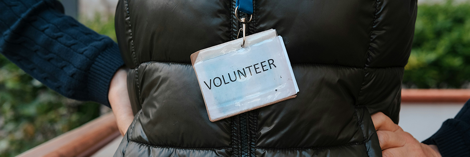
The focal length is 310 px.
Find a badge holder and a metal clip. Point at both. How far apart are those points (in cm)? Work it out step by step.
Badge holder: at (244, 74), depth ≈ 32.2 cm
Metal clip: at (242, 25), depth ≈ 31.9 cm
Offset across the image ≈ 4.9 cm
Depth offset = 32.2 - 31.9 = 0.3 cm
Distance = sqrt(offset across the image^2 + depth offset^2) = sqrt(4.9^2 + 0.3^2) = 4.9 cm
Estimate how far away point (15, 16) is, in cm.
43.5
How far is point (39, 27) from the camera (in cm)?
44.6
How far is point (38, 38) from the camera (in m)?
0.447
